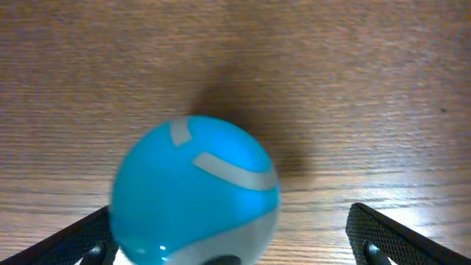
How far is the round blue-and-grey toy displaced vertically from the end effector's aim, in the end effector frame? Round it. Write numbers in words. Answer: Up: two centimetres
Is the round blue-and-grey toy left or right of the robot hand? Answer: Left
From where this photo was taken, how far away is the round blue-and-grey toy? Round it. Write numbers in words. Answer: Eight centimetres
